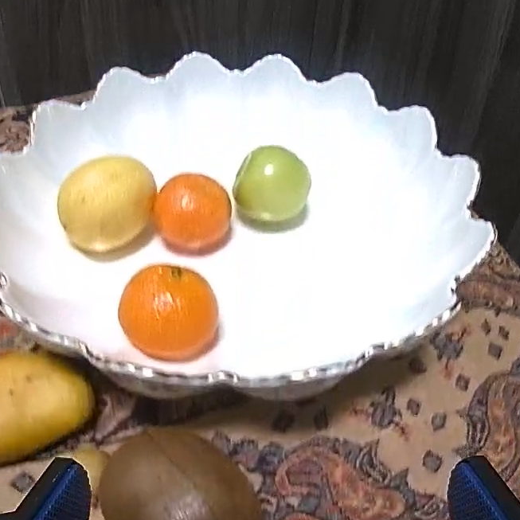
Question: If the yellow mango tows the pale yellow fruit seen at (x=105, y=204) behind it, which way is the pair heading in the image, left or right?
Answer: left

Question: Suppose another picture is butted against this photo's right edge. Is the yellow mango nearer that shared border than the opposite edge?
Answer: no

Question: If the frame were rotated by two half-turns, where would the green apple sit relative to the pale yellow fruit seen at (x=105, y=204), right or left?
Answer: right

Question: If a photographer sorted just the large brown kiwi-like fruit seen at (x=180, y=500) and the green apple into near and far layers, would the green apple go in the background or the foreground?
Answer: the background

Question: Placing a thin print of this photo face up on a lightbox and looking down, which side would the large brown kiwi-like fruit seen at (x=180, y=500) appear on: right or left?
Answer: left

